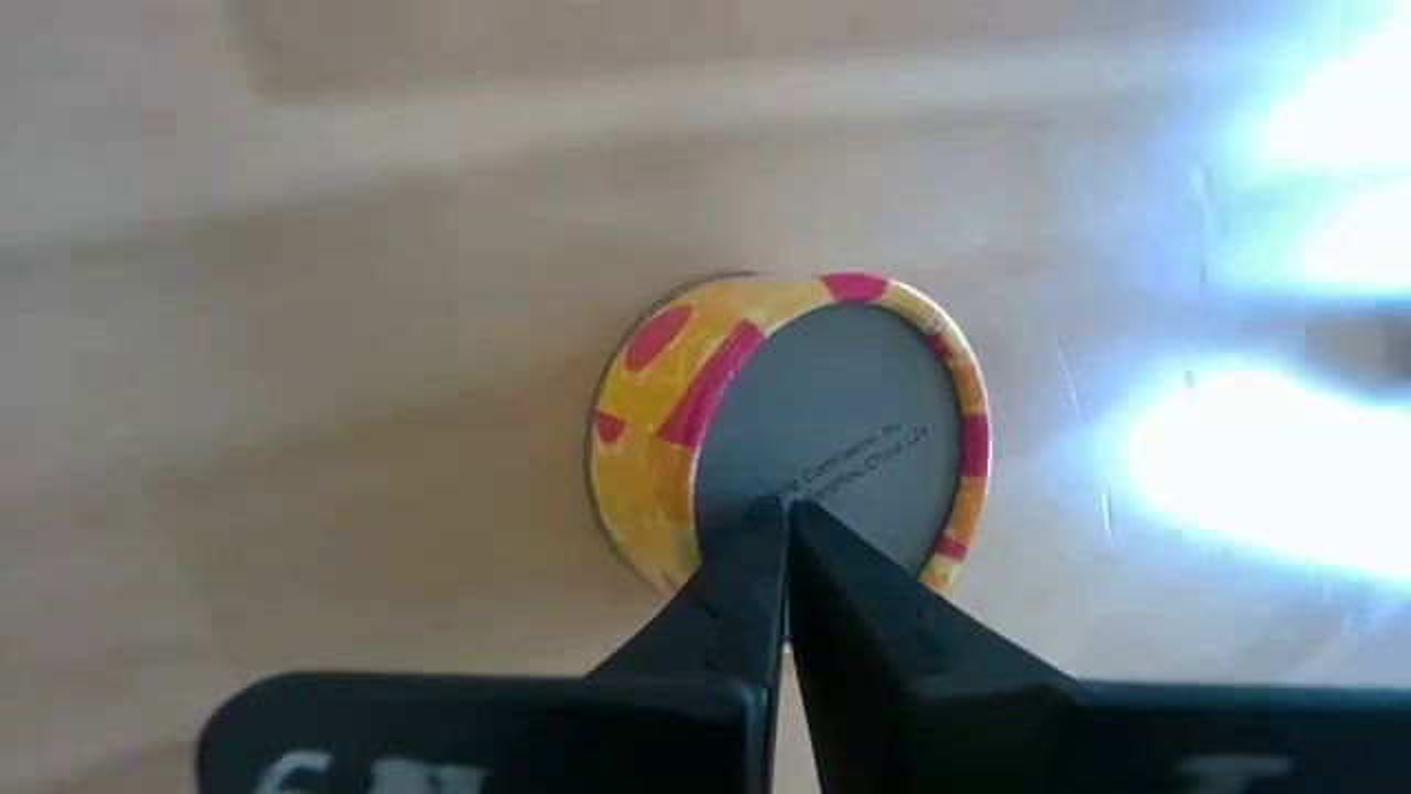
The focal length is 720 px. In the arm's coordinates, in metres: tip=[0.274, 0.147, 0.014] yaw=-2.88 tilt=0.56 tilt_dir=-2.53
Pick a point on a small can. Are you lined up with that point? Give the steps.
Small can: at (790, 387)
Spot straight below the gripper: (709, 495)
Gap right in the image ≈ 0.003 m
Gap up in the image ≈ 0.022 m
Image right, in the arm's axes = (cos(yaw), sin(yaw)) = (cos(-2.88), sin(-2.88)) = (-0.966, -0.259)
Image up, in the arm's axes = (-sin(yaw), cos(yaw)) = (0.259, -0.966)
Move = gap right * image right + gap up * image up = 0.003 * (-0.966, -0.259) + 0.022 * (0.259, -0.966) = (0.003, -0.022) m
New position = tip + move = (0.274, 0.147) + (0.003, -0.022) = (0.277, 0.125) m
Length of the move = sqrt(0.003^2 + (-0.022)^2) = 0.022 m
Lined up (within 0.02 m)? 0.022 >= 0.02, so no
